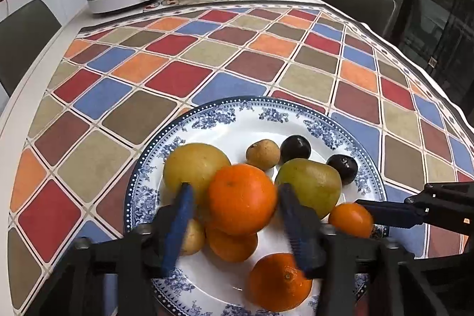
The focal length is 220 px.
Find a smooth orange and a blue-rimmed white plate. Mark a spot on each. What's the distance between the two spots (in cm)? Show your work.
Smooth orange: pixel (243, 200), depth ~ 10.1 cm
Blue-rimmed white plate: pixel (203, 293), depth ~ 11.3 cm
Offset across the image ~ 7.6 cm
Depth offset = 11.3 - 10.1 = 1.2 cm
Distance = sqrt(offset across the image**2 + depth offset**2) = sqrt(7.6**2 + 1.2**2) = 7.7 cm
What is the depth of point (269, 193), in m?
0.105
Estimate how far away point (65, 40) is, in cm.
38.2
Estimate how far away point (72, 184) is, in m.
0.164
